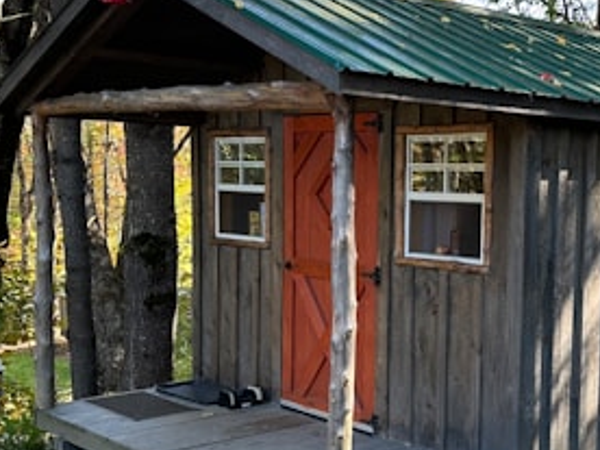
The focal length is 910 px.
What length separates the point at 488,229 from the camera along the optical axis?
486 cm

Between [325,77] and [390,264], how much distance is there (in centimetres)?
190

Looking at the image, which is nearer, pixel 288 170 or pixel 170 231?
pixel 288 170

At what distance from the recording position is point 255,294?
668cm

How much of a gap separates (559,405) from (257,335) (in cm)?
249

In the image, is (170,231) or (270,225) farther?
(170,231)

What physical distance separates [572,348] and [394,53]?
1.97m

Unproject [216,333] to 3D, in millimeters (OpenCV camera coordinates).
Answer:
(-618, 830, 7057)

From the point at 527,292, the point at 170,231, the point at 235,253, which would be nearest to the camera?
the point at 527,292

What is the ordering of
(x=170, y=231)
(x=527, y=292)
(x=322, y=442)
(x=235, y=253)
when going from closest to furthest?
1. (x=527, y=292)
2. (x=322, y=442)
3. (x=235, y=253)
4. (x=170, y=231)

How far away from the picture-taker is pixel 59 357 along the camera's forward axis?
18.2 metres

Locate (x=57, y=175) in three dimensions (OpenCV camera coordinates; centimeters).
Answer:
(-195, -40, 787)

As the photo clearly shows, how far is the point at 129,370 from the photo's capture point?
807cm

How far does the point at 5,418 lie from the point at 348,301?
4.08 meters

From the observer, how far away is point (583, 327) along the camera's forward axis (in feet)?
16.4

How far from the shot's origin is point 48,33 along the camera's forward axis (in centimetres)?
564

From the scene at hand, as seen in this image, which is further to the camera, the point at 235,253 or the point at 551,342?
the point at 235,253

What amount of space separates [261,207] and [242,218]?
0.26m

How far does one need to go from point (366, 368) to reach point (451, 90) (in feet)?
7.24

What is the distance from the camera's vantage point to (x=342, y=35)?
4.28 m

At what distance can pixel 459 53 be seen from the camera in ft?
15.4

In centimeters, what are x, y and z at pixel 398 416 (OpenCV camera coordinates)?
(60, 117, 549)

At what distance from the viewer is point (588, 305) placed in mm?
5012
